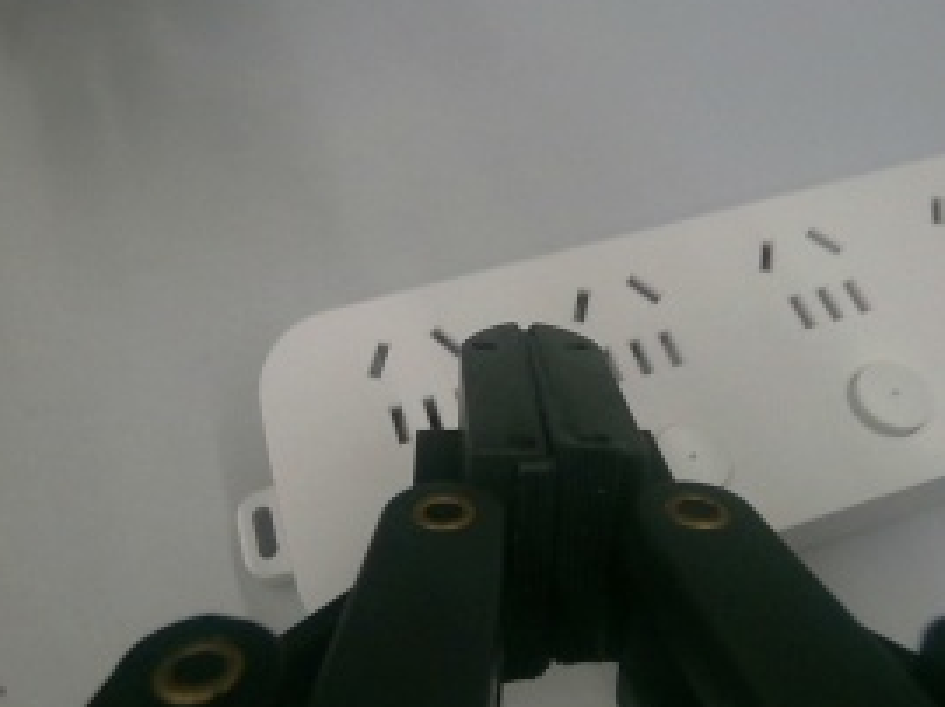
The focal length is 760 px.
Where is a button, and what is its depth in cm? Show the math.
Position in the image: (890, 397)
Opposite edges: (852, 400), (932, 400)
Span in the image = 932 - 852 = 80 px
Actual span ≈ 1.5 cm
Depth = focal length · actual span / span in the image = 760 · 1.5 / 80 = 14.2 cm
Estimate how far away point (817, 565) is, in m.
0.162
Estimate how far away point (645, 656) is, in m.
0.067
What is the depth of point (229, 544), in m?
0.163
